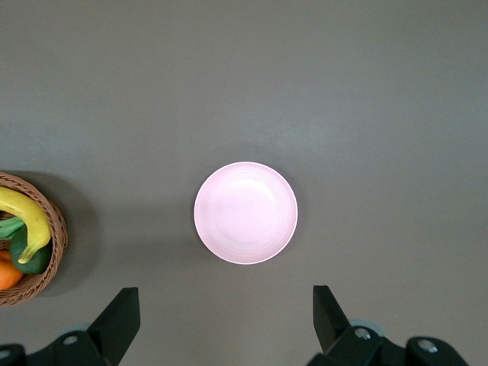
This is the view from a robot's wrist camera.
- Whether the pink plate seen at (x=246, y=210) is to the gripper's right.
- Yes.
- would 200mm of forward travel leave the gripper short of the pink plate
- Yes.
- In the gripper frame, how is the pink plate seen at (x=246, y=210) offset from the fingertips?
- 16mm right, then 39mm down, then 413mm forward.
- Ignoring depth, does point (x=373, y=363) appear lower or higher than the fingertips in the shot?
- Lower.
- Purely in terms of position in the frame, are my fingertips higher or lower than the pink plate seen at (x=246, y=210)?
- Lower.
